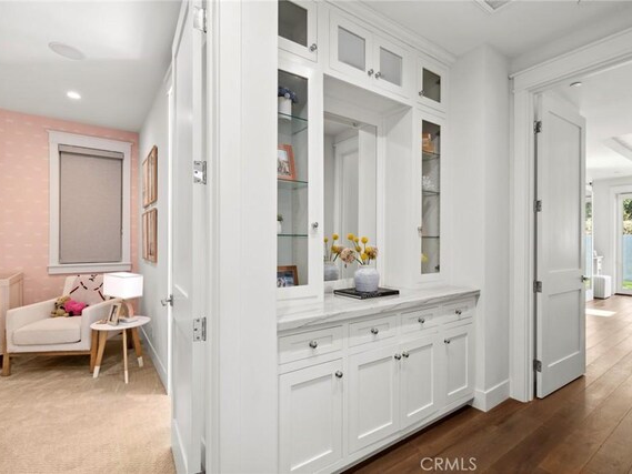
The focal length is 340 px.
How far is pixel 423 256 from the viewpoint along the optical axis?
2.52m

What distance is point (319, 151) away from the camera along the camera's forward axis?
6.29 feet

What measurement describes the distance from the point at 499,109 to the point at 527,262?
3.93ft

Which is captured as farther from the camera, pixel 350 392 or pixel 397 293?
pixel 397 293

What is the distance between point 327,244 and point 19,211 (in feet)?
13.1

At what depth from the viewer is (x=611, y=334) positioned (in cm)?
432

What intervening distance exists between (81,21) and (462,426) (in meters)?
3.75

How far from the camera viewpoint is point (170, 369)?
252 centimetres

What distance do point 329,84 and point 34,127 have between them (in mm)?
4028

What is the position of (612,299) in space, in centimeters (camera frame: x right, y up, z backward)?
(622, -131, -696)

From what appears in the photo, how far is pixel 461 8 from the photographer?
2095 mm

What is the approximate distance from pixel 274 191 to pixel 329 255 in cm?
100

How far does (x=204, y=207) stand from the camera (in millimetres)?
1438

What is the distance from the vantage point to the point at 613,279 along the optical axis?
7499 millimetres

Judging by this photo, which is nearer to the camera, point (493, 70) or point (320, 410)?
point (320, 410)

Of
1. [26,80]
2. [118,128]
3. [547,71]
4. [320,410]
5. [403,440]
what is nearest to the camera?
[320,410]

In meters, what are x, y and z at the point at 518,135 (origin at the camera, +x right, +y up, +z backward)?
(1.59, 0.79, -2.64)

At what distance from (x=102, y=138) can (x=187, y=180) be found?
12.5ft

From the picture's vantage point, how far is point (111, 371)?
3.39m

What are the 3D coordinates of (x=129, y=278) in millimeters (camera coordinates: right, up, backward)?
(-1675, -371, -3172)

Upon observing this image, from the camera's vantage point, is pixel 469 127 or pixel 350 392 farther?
pixel 469 127

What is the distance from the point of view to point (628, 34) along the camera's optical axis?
2064 millimetres

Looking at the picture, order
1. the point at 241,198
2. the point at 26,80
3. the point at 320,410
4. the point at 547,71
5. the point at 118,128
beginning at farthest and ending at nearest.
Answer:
the point at 118,128 > the point at 26,80 > the point at 547,71 > the point at 320,410 > the point at 241,198
